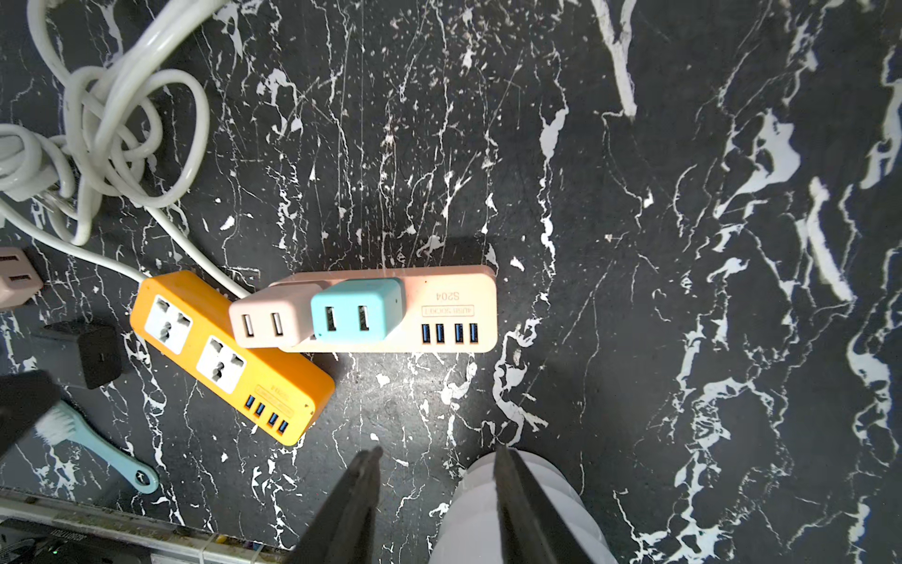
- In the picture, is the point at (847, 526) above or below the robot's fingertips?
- The point at (847, 526) appears below the robot's fingertips in the picture.
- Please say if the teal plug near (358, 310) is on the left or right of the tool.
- Confirmed: left.
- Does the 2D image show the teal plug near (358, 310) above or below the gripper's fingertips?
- The teal plug near (358, 310) appears above the gripper's fingertips in the 2D image.
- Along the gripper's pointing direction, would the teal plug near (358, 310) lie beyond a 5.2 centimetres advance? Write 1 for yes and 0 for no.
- 1
